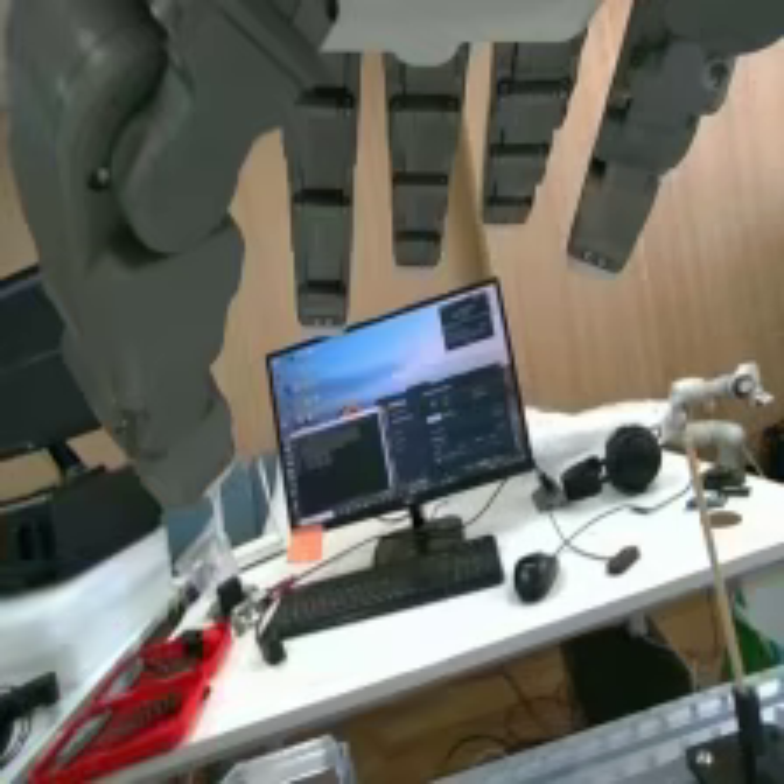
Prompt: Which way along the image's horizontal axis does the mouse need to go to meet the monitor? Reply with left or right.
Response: left

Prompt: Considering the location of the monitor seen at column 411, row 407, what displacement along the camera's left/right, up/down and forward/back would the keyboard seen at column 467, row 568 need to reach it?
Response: 94 millimeters to the left / 210 millimeters up / 187 millimeters forward

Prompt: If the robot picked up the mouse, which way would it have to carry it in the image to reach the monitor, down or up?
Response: up

